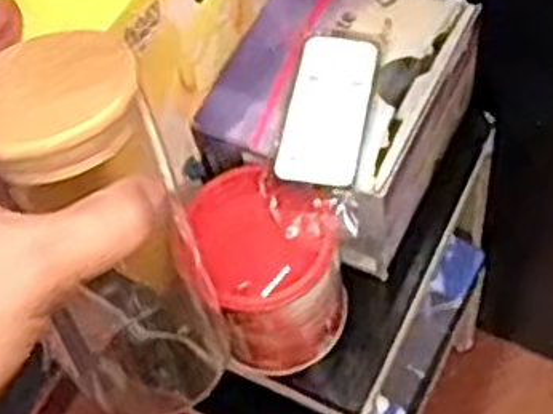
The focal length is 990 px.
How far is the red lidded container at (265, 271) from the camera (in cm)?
49.2
